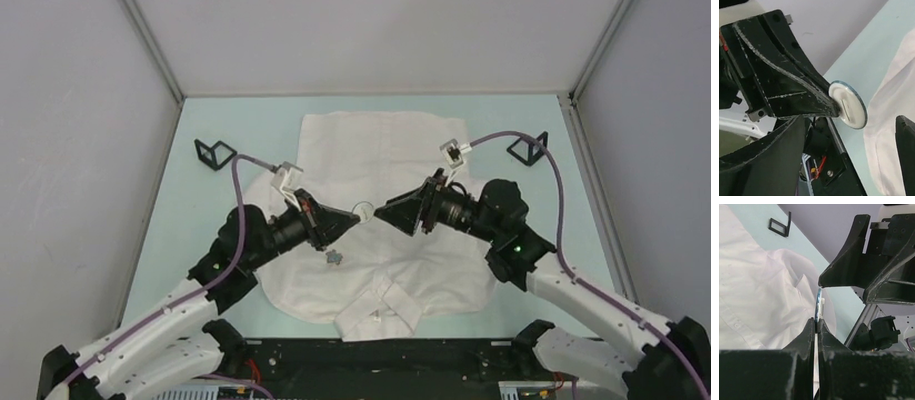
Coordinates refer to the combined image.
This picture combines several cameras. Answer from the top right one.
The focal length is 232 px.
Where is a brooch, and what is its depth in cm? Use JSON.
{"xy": [848, 104], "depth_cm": 17.9}
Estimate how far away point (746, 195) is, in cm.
6.6
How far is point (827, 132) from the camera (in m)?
0.600
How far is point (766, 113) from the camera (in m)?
0.239
